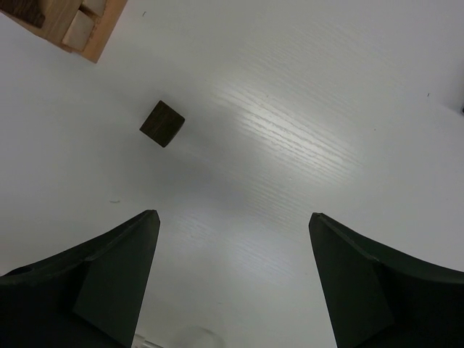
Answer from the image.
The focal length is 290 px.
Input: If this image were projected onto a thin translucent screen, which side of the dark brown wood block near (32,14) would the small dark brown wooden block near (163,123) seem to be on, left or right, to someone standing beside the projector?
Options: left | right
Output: right
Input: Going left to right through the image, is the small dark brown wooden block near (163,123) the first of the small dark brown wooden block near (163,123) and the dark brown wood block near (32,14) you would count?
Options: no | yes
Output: no
